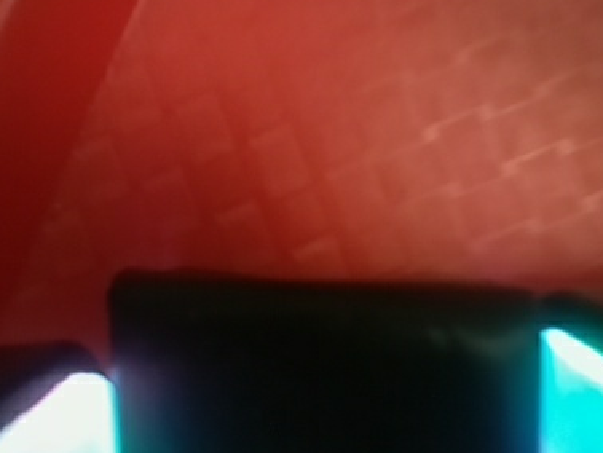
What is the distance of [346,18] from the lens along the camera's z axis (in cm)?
7.1

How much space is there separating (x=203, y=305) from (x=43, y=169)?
3.0 cm

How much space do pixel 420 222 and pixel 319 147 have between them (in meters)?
0.017

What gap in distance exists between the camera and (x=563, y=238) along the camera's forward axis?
7.0 centimetres

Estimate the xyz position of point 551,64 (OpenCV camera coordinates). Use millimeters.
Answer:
(34, -22, 69)

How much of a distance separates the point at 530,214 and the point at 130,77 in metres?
0.059

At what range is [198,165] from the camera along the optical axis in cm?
7.4

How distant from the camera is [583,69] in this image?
0.224ft

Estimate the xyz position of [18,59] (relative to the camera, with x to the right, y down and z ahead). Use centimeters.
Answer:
(-3.5, -2.0, 6.3)

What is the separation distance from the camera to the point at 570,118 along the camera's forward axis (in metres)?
0.069

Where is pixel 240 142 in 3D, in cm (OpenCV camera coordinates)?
(-0.9, -1.2, 7.3)

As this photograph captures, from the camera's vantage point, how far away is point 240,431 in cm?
6.9

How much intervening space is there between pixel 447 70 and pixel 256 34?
0.027m

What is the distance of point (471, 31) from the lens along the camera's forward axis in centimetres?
7.0

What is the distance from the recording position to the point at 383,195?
0.072 metres

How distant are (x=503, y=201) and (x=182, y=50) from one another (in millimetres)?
50

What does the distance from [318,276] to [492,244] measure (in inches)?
0.95

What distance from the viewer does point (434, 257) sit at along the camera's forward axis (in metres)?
0.072
